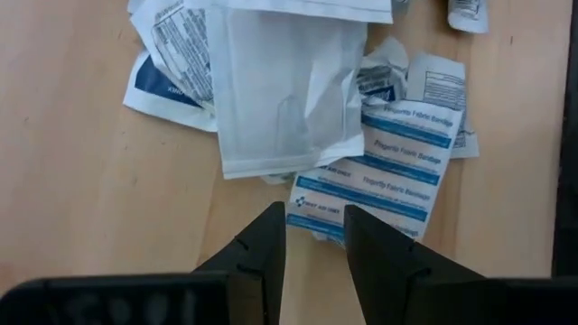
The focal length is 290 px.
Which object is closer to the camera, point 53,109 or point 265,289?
point 265,289

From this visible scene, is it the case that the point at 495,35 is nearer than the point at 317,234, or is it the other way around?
the point at 317,234

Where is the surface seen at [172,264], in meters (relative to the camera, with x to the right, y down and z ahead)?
(-0.048, 0.040, 0.117)

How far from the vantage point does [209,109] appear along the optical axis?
0.359 ft

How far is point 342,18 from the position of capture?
0.094m

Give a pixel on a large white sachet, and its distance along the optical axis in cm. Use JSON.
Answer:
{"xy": [284, 90], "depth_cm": 10.8}

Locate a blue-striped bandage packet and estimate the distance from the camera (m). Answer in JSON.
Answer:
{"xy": [388, 184], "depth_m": 0.119}

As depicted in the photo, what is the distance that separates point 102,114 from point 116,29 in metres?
0.036

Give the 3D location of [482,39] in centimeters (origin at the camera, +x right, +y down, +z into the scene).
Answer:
(10.7, -7.0, 16.1)

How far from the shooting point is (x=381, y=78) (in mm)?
122

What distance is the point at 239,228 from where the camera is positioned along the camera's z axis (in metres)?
0.124

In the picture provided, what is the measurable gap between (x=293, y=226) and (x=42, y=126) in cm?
10.4

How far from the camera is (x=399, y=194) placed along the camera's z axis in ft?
0.392

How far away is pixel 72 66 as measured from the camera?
113 millimetres

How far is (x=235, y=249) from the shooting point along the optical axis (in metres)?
0.070

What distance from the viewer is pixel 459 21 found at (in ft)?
0.503

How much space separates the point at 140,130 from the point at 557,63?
0.232m

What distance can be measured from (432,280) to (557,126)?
0.178m
